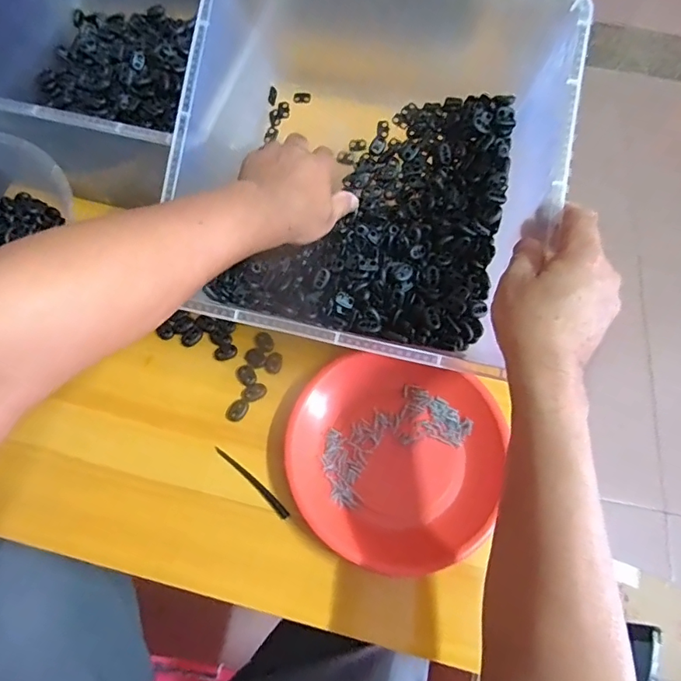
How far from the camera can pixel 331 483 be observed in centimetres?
42.9

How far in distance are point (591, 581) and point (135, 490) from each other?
35.8cm

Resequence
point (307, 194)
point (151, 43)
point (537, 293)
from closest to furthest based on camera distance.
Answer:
point (537, 293)
point (307, 194)
point (151, 43)

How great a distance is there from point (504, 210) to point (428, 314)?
0.419 feet

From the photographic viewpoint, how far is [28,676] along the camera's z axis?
0.430 metres

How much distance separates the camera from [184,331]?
19.26 inches

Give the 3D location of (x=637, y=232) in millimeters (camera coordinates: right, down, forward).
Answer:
(703, -256, 1152)

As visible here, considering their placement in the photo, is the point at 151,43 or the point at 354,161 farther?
the point at 151,43

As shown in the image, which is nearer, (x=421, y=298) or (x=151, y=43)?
(x=421, y=298)

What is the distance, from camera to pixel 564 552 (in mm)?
267

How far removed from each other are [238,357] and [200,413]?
6.4 cm

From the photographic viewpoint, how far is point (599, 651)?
24.8 cm

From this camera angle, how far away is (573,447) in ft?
0.919

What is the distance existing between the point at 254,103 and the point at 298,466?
37.2cm

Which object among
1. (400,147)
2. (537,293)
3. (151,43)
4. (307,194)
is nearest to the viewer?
(537,293)

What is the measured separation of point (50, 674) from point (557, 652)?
0.436m

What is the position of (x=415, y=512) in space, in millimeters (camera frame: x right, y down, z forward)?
(65, 149, 420)

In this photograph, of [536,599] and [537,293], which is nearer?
[536,599]

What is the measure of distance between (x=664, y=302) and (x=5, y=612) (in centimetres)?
122.3

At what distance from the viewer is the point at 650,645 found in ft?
1.943

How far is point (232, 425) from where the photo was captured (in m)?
0.454

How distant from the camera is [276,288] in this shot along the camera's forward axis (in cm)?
45.9

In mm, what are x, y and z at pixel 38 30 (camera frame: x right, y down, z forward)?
(-351, -360, 566)
